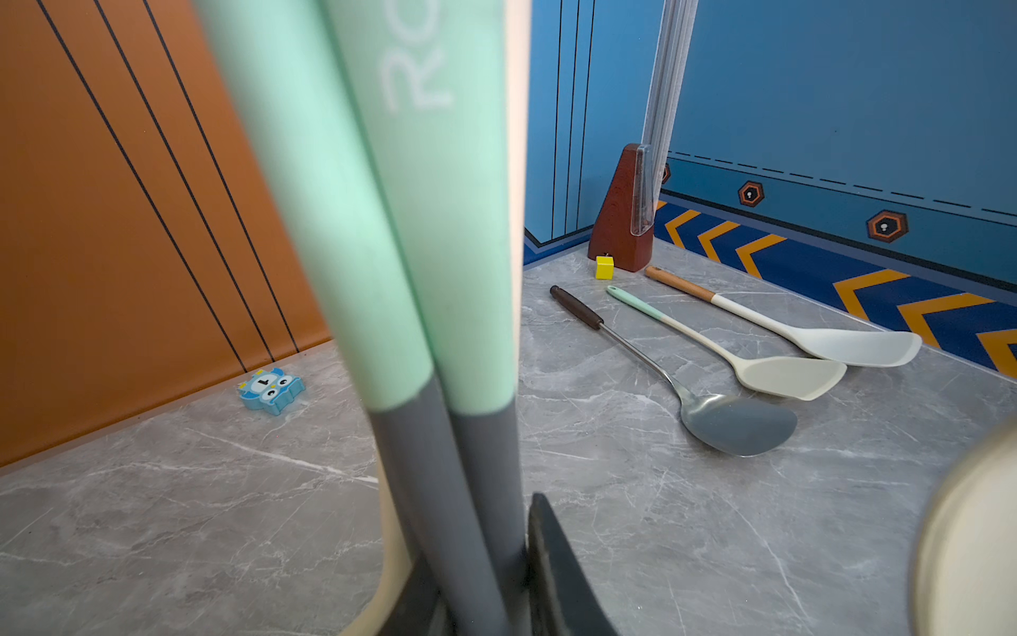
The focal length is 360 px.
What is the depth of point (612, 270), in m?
0.649
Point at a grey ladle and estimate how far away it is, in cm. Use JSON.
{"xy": [739, 425], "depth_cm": 38.3}
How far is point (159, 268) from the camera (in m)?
0.426
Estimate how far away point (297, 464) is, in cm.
38.7
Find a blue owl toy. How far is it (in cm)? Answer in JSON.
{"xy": [270, 389], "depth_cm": 45.3}
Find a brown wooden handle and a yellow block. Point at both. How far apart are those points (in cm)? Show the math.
Brown wooden handle: at (654, 272), depth ≈ 64.8 cm
Yellow block: at (605, 261), depth ≈ 65.3 cm
Difference in the image plane ≈ 9.1 cm
Depth difference = 65.3 − 64.8 = 0.5 cm
Distance = √(difference in the image plane² + depth difference²) = √(9.1² + 0.5²) = 9.1 cm
